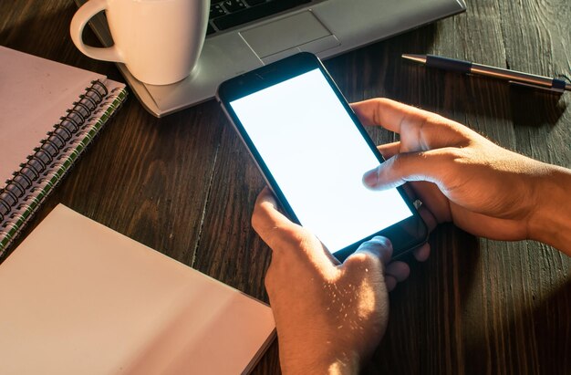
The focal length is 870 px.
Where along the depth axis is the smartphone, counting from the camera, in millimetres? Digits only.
634

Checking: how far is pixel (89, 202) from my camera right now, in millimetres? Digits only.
649

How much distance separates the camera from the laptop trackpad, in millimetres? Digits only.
729

